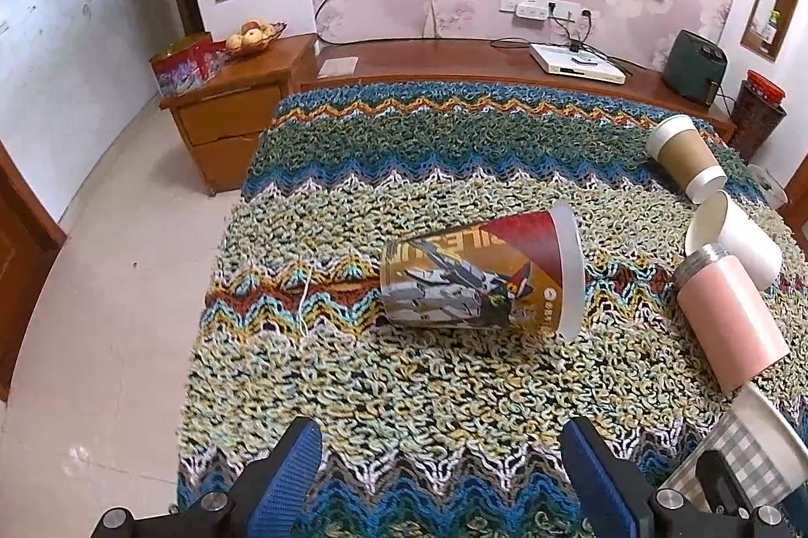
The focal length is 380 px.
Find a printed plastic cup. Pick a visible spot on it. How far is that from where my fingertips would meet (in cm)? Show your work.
Where the fingertips would meet: pixel (437, 422), depth: about 13.1 cm
Printed plastic cup: pixel (510, 270), depth: about 20.2 cm
Forward = object depth - fingertip depth = 20.2 - 13.1 = 7.1 cm
Right of the fingertips: about 3.9 cm
Down from the fingertips: about -6.3 cm
Straight-line distance = sqrt(forward^2 + right^2 + down^2) = sqrt(7.1^2 + 3.9^2 + (-6.3)^2) = 10.3 cm
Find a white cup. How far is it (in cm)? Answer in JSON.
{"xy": [720, 220], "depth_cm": 24.6}
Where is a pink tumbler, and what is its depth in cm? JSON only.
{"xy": [741, 340], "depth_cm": 20.1}
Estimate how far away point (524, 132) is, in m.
0.376
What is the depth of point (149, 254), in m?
1.131
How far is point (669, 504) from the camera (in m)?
0.069
